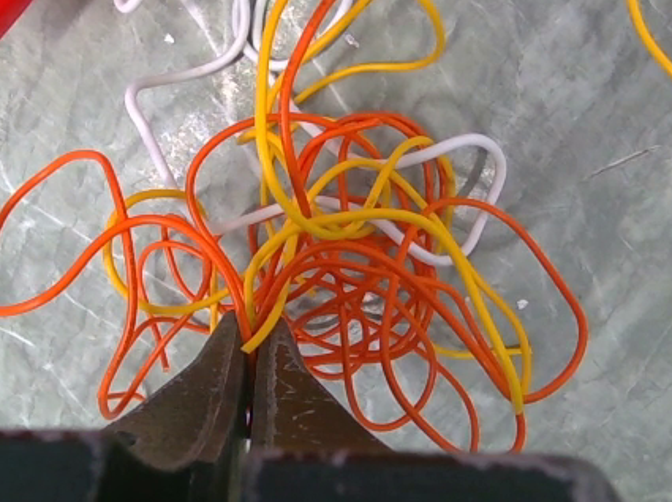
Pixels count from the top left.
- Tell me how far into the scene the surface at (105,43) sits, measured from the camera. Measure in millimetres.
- About 170 millimetres
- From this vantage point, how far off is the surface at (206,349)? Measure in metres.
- About 0.117 metres
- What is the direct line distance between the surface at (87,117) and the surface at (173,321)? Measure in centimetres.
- About 6.8 centimetres
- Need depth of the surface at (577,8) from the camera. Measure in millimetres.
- About 160 millimetres
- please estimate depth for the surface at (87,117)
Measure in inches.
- About 7.0 inches
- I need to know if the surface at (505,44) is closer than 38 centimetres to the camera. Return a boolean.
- True
